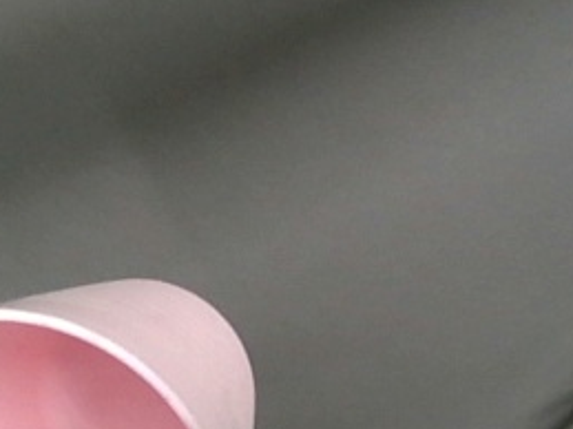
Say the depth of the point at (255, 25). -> Somewhere near 53.2 centimeters.
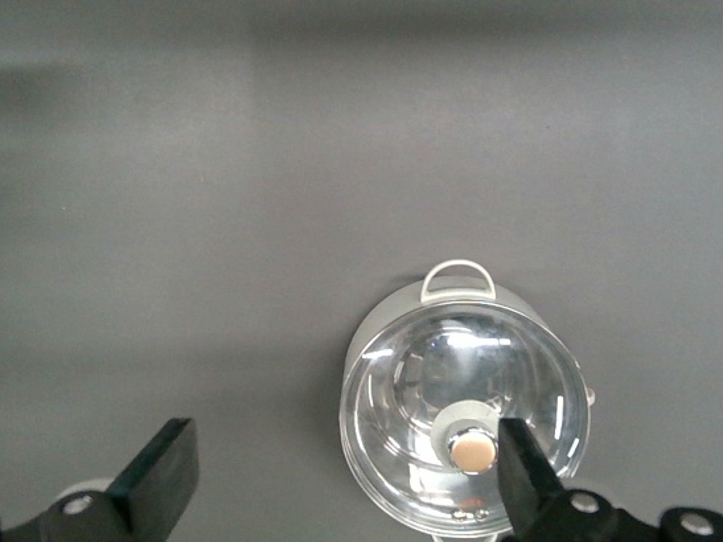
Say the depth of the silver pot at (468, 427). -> Somewhere near 44.6 centimeters.
